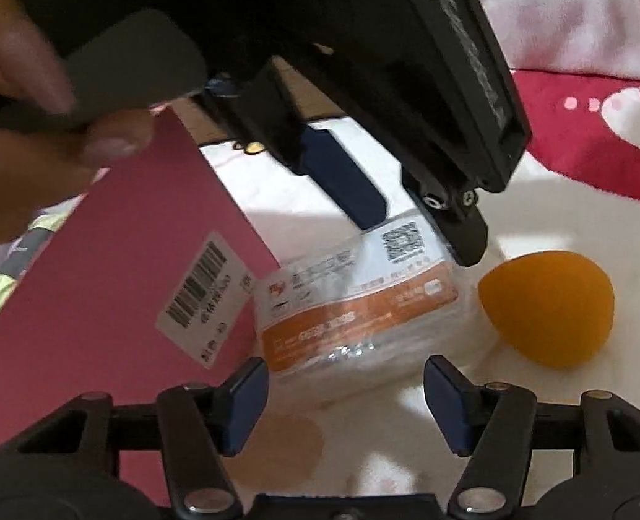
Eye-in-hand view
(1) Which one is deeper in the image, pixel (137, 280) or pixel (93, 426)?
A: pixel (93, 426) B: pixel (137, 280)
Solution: B
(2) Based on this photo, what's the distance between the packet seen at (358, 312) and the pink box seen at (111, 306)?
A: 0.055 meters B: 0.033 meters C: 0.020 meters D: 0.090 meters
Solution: D
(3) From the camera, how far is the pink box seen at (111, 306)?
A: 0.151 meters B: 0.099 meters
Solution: A
